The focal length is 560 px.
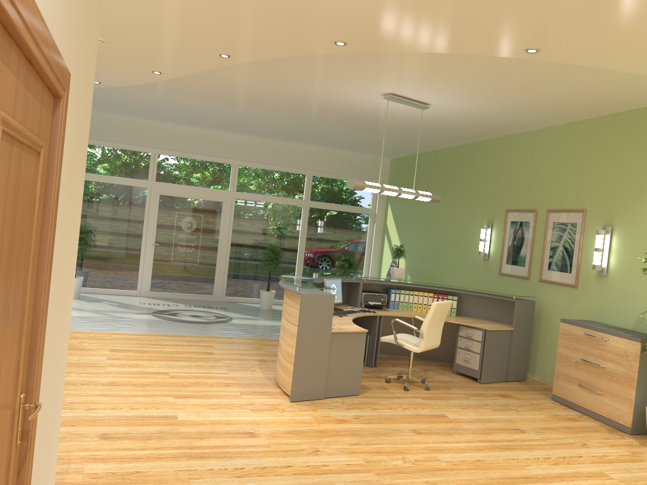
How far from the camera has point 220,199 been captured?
11729mm

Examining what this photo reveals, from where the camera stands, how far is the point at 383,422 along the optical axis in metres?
5.21

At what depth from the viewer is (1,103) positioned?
110cm

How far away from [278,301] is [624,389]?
768 centimetres

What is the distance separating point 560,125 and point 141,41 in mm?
5483

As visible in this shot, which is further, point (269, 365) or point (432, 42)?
point (269, 365)

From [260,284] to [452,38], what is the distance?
8388 millimetres

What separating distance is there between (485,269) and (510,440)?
166 inches

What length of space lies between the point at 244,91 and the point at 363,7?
3.94m

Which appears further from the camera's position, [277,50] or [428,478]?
[277,50]

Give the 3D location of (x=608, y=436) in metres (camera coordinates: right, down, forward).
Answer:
(2.81, 1.90, 5.51)

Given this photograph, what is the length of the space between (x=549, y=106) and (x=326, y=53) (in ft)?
10.3

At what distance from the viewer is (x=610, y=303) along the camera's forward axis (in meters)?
6.58

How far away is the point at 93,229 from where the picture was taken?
11.0 metres

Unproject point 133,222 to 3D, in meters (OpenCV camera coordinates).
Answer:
(-3.82, -0.40, 11.23)

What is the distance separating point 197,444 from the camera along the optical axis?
4.23 meters

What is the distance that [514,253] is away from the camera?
327 inches

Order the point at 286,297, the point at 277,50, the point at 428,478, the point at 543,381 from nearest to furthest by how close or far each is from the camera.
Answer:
the point at 428,478
the point at 277,50
the point at 286,297
the point at 543,381

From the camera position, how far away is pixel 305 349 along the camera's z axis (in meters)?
5.53

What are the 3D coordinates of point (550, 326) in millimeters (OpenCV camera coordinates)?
(3026, 1124, 7465)

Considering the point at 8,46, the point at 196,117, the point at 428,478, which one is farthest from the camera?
the point at 196,117

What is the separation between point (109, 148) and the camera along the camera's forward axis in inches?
434

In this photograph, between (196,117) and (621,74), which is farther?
(196,117)
